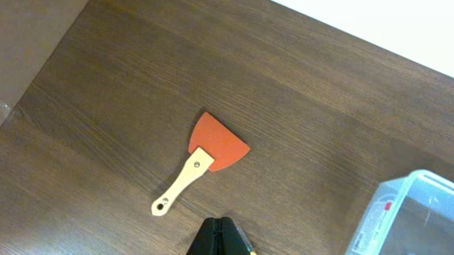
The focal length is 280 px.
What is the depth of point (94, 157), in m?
0.48
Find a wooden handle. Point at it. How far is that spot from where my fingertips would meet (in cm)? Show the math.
Where the fingertips would meet: at (218, 232), depth: about 9.5 cm
Wooden handle: at (200, 160), depth: about 45.2 cm
Ahead = object depth - fingertip depth = 45.2 - 9.5 = 35.7 cm
Right of the fingertips: about -3.3 cm
Down from the fingertips: about 0.9 cm
Straight-line distance = sqrt(ahead^2 + right^2 + down^2) = sqrt(35.7^2 + (-3.3)^2 + 0.9^2) = 35.9 cm
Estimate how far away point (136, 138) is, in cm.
48.2
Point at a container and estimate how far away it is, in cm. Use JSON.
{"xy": [421, 245], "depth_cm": 42.3}
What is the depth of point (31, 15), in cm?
46.6
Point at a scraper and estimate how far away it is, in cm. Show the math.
Location: (217, 149)
Edges: (157, 215), (228, 129)
Apparent span = sqrt((228 - 157)^2 + (215 - 129)^2) = 112 px
Physical span: about 17.9 cm
Depth = focal length * physical span / apparent span = 280 * 17.9 / 112 = 44.8 cm
